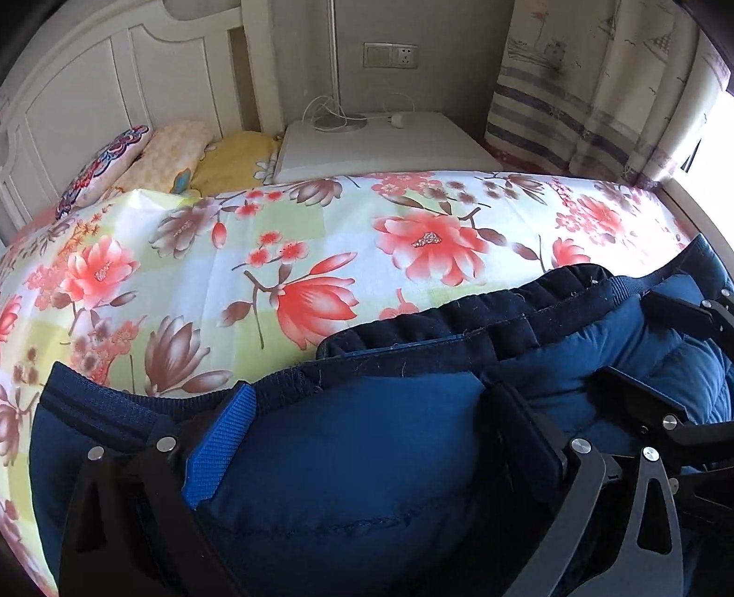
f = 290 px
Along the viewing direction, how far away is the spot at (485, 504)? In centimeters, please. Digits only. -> 7.5
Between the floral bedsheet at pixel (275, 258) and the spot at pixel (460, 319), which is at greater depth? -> floral bedsheet
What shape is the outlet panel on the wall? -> A horizontal rectangle
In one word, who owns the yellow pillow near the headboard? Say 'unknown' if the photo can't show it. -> Unknown
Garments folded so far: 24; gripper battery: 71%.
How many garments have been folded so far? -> So far, 24 garments have been folded.
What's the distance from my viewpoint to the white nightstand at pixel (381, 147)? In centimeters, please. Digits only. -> 61.0
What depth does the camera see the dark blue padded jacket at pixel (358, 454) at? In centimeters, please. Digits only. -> 8.5
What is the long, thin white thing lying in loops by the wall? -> It is a white cable.
